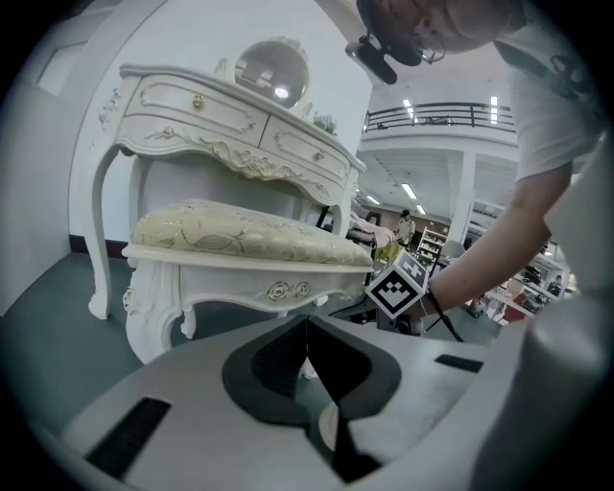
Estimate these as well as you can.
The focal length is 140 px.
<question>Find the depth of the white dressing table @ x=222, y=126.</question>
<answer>29.0 cm</answer>
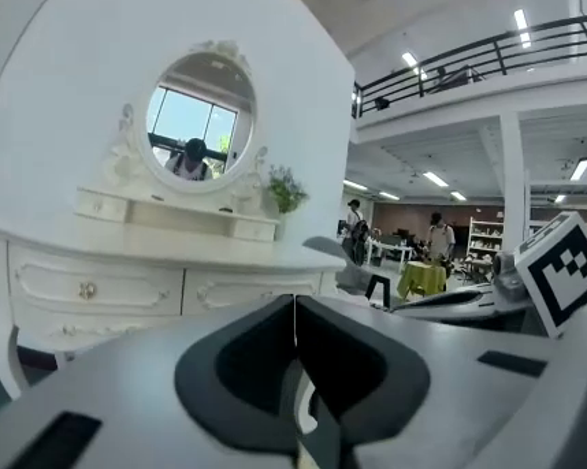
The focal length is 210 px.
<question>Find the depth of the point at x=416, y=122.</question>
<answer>253.3 cm</answer>
